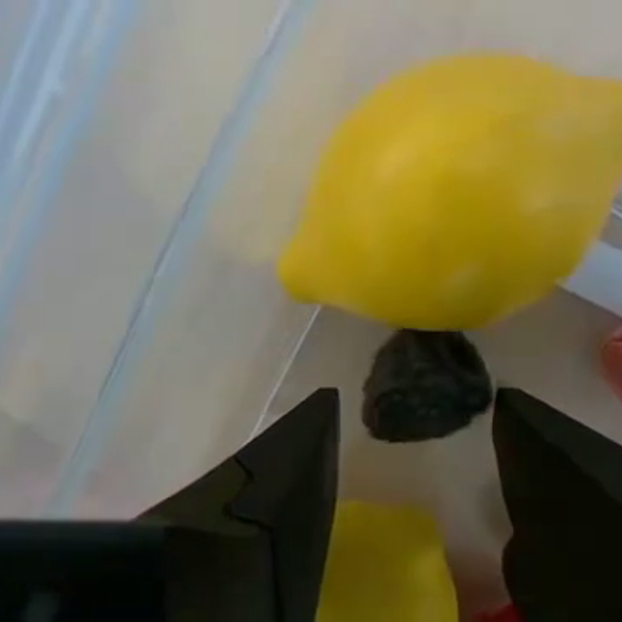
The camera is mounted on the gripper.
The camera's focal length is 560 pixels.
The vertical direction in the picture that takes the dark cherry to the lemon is up.
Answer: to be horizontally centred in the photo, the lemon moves left.
